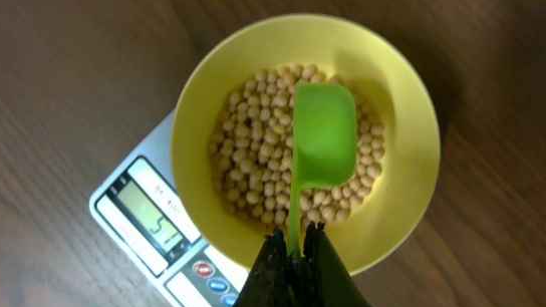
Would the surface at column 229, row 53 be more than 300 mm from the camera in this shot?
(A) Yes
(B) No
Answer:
(B) No
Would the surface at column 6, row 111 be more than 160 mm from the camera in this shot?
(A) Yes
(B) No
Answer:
(A) Yes
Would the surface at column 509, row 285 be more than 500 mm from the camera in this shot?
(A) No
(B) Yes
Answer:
(A) No
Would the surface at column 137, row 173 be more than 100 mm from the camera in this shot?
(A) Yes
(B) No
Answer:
(A) Yes
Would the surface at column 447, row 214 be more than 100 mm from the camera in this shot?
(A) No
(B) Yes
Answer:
(B) Yes
